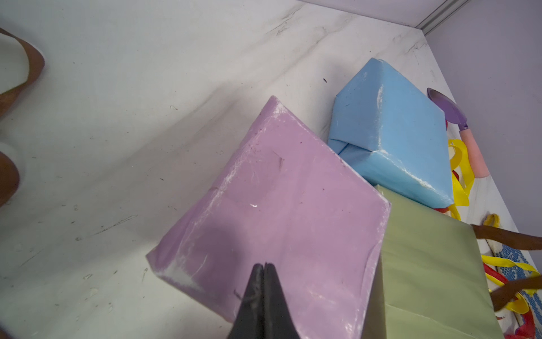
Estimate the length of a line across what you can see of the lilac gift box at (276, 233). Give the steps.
True size ≈ 13.1 cm
Opposite edges: (213, 183), (367, 304)
Apparent size = sqrt((367 - 213)^2 + (304 - 183)^2) = 196 px
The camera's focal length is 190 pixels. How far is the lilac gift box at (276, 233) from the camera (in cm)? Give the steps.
Distance from the camera = focal length * true size / apparent size = 190 * 13.1 / 196 = 12.7 cm
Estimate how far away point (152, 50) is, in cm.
20.1
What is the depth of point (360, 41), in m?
0.378
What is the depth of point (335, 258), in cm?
13.2
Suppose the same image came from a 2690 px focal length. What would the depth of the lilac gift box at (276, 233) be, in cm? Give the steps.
Distance from the camera = focal length * true size / apparent size = 2690 * 13.1 / 196 = 179.8 cm
